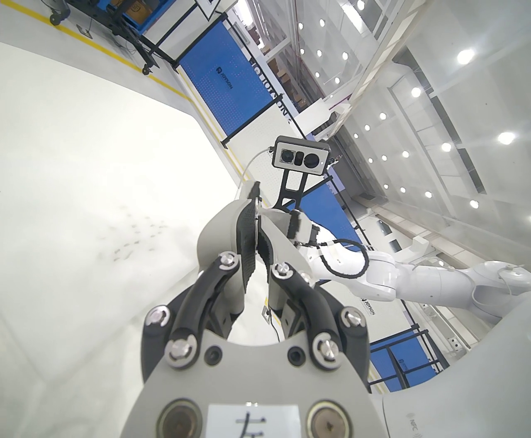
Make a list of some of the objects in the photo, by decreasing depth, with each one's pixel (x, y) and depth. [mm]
1. white partition panel: [386, 319], 3333 mm
2. blue partition panel: [320, 205], 3127 mm
3. white partition panel: [262, 133], 3051 mm
4. blue partition panel: [216, 66], 2928 mm
5. blue partition panel: [410, 354], 2884 mm
6. cardboard box: [139, 11], 2149 mm
7. white partition panel: [108, 190], 258 mm

